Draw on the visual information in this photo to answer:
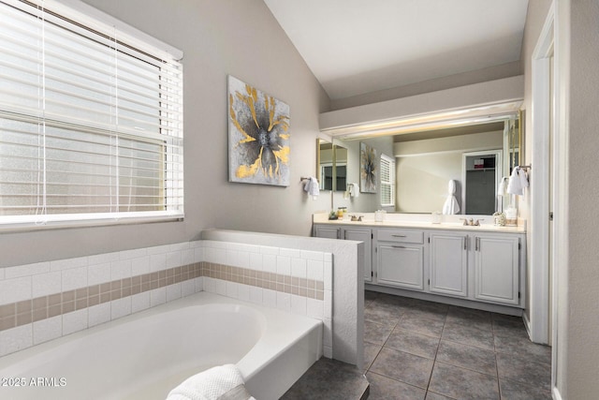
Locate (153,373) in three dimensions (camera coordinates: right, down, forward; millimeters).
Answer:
(-796, 941, 1613)

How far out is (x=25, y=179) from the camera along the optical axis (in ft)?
4.78

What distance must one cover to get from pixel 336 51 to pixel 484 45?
4.90 ft

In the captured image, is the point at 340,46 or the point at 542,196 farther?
the point at 340,46

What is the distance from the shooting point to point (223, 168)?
2.44 metres

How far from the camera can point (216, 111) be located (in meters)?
2.38

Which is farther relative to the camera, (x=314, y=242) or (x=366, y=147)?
(x=366, y=147)

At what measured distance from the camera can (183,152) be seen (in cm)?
211

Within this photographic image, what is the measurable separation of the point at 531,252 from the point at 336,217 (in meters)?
2.18

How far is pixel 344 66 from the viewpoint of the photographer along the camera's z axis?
3.58m

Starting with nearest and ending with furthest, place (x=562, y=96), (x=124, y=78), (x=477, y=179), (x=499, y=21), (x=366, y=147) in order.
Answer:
(x=562, y=96) → (x=124, y=78) → (x=499, y=21) → (x=477, y=179) → (x=366, y=147)

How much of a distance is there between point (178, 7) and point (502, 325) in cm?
359

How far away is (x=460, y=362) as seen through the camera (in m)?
1.98

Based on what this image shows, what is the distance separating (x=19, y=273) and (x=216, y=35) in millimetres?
2041

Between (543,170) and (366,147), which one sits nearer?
(543,170)

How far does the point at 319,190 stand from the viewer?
3.81m

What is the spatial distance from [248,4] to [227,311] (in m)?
2.64

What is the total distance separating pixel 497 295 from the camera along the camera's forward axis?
2752mm

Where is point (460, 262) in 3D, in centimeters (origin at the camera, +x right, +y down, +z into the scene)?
(158, 62, 293)

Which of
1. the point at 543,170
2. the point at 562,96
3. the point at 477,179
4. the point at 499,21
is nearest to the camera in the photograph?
the point at 562,96

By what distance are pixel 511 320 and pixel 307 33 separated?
346 cm

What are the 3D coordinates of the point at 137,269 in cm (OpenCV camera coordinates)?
(-100, 43, 183)

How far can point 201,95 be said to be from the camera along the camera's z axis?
88.6 inches
